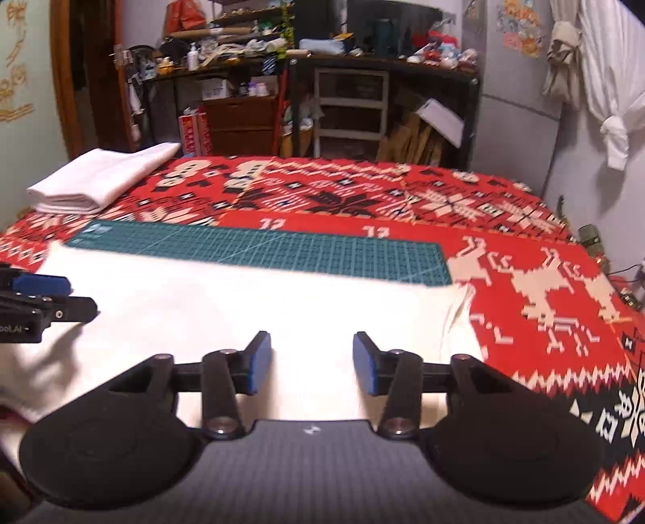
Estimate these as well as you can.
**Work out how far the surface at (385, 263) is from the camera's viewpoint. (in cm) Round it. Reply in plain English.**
Relative to the camera, the surface at (385, 263) sits at a depth of 26 centimetres.

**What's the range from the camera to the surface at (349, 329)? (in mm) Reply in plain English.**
The distance from the camera to the surface at (349, 329) is 182 millimetres.

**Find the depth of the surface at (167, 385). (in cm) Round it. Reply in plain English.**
From the lens, the surface at (167, 385) is about 7 centimetres away.

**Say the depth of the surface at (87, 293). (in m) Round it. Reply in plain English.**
Along the camera's viewing axis, the surface at (87, 293) is 0.21 metres out.

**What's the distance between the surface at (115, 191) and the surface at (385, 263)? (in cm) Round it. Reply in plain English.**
From the surface at (115, 191) to the surface at (385, 263) it is 40 centimetres.

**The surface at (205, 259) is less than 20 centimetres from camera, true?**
no

